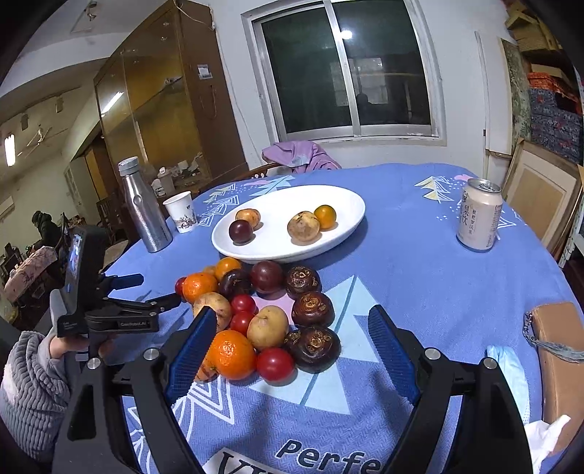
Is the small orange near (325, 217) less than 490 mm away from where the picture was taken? yes
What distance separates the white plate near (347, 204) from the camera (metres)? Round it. 0.38 m
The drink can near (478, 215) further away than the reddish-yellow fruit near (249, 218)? no
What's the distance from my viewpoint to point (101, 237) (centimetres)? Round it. 16 cm
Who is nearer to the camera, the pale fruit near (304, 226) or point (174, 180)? the pale fruit near (304, 226)
